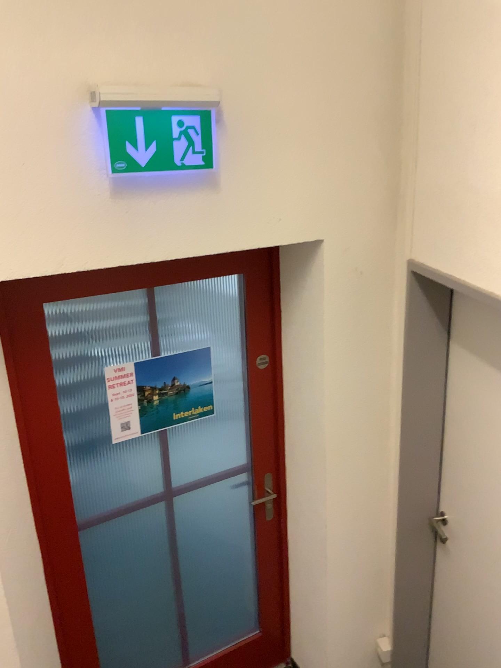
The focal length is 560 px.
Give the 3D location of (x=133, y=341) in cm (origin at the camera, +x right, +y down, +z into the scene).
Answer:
(-43, 6, 205)

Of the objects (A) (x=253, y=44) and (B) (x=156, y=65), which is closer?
(B) (x=156, y=65)

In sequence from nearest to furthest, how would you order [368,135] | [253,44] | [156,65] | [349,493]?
[156,65] → [253,44] → [368,135] → [349,493]

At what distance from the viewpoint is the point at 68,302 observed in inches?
72.7

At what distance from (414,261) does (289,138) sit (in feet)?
1.93

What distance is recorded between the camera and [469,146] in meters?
1.49

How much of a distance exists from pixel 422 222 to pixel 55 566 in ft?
5.73

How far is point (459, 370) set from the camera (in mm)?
1948

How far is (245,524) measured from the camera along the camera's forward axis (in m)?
2.48

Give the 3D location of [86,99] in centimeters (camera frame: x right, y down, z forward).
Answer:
(-41, -57, 139)

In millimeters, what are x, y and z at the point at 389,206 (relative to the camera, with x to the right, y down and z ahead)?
(495, -428, 1980)

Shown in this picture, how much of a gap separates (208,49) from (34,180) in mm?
601

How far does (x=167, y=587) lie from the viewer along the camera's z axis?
2365 mm

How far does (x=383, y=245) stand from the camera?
6.60 feet

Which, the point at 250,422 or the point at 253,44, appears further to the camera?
the point at 250,422

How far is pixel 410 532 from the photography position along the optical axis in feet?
7.49

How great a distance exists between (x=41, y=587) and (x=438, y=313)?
1668mm

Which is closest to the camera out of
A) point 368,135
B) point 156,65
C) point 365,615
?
point 156,65

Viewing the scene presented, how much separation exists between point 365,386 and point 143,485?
0.94 metres

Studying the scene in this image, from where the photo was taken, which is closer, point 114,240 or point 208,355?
point 114,240

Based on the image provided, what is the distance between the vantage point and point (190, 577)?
7.97ft

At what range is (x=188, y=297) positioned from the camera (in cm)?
316

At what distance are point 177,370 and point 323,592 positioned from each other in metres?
1.21
